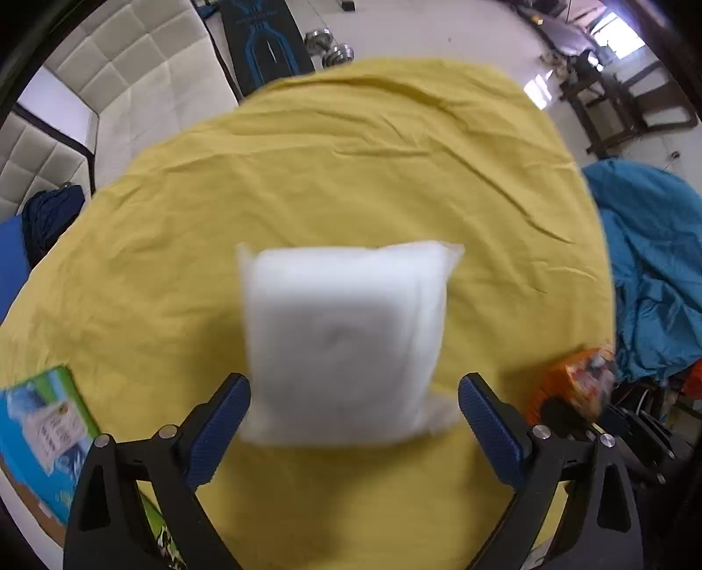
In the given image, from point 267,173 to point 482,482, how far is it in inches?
10.62

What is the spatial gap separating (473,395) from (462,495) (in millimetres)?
148

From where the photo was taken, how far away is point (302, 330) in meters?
0.100

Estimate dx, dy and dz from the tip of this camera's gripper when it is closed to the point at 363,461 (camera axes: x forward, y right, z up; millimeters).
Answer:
(24, 8, -74)

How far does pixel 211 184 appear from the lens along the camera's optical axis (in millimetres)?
130

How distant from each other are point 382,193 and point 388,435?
0.125 metres

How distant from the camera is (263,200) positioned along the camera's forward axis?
0.134m

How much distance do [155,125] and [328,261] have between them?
0.621 meters

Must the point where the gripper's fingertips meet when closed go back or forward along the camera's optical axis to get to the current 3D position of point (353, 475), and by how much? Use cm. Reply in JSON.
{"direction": "forward", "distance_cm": 2.5}

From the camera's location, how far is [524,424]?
0.068 metres

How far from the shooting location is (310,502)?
6.16 inches

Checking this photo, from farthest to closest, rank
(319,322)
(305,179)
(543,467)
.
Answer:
(305,179), (319,322), (543,467)

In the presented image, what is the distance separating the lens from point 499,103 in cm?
13.9

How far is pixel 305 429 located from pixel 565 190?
0.772 feet

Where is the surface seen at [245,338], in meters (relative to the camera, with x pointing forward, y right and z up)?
(0.143, -0.060, -0.023)

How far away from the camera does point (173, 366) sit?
13.9 centimetres

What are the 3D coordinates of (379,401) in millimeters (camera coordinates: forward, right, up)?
(108, 12, -44)

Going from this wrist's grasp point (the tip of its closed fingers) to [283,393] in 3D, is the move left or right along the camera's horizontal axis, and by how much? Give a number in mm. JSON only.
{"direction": "left", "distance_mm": 29}

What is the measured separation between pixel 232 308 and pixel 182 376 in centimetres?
5.9

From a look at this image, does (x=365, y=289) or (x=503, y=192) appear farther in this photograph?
(x=503, y=192)

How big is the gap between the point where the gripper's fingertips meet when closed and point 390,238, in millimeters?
70

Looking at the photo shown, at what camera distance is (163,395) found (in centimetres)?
14.0

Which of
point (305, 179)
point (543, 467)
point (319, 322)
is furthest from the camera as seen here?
point (305, 179)

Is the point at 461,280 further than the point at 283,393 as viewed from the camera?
Yes

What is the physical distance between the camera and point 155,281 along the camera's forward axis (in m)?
0.132

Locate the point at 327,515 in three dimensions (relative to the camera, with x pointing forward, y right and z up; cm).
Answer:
(15.8, -1.8, -16.9)

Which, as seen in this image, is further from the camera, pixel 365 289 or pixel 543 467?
pixel 365 289
